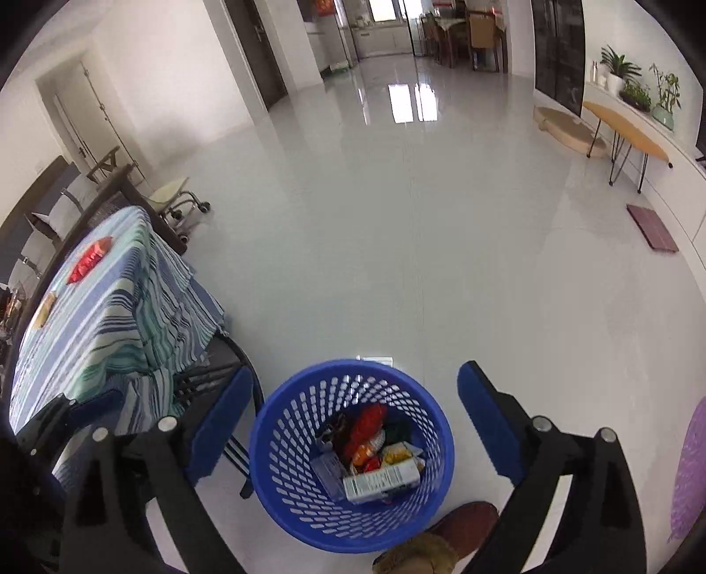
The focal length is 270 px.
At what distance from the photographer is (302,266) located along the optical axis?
0.818 m

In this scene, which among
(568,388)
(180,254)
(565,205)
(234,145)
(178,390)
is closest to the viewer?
(178,390)

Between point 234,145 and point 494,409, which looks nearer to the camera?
point 494,409

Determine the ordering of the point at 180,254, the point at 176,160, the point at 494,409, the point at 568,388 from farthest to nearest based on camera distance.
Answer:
the point at 176,160 > the point at 180,254 > the point at 568,388 > the point at 494,409

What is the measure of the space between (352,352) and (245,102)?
2.429 m

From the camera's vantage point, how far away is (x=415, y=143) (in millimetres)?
1157

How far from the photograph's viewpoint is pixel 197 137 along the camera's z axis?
80.80 inches

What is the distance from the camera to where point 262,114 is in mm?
2114

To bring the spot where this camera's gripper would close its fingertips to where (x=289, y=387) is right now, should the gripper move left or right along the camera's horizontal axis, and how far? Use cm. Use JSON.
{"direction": "left", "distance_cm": 8.5}

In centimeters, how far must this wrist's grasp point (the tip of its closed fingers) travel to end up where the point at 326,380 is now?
24.8

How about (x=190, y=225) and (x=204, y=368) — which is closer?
(x=204, y=368)

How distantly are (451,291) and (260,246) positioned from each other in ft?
2.170

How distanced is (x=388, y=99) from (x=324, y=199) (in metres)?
1.425

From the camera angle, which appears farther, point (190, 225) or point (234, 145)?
point (234, 145)

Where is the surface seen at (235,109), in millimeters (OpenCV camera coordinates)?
(-1073, -1703, 1871)

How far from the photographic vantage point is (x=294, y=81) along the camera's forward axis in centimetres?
261.2

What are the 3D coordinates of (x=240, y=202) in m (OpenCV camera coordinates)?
(-0.546, -0.453, 1.173)

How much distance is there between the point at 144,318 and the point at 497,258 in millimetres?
805

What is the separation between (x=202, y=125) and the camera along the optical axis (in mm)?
1947

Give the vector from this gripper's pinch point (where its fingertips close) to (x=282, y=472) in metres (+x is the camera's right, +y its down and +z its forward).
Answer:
(-0.106, 0.225, 0.202)

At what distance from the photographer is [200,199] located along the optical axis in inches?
53.07

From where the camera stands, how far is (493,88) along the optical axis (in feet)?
5.559

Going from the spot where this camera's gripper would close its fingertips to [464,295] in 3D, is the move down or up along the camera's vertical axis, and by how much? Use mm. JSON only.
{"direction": "up", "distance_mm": 39}

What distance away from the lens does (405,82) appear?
6.704 feet

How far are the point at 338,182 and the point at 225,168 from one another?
100.8cm

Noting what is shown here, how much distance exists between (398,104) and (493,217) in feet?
4.675

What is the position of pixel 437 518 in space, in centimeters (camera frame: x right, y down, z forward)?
(16.2, 42.6, 37.0)
